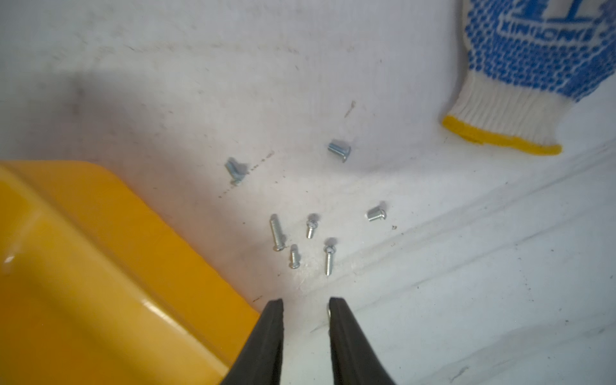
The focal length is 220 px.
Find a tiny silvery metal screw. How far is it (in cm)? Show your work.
Pixel: (279, 242)
Opposite edges: (274, 214), (279, 250)
Span in pixels = √((279 − 274)² + (250 − 214)²) = 36 px
True span ≈ 2.7 cm
Distance from the camera = focal length × true span ÷ span in pixels = 220 × 2.7 ÷ 36 = 16.5 cm
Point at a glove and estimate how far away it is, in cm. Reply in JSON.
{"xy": [542, 46], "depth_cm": 13.3}
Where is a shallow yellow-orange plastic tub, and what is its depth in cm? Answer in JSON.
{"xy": [118, 309], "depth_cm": 18.8}
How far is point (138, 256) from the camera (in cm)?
12.6
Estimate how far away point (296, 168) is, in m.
0.164
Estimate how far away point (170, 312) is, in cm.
11.7
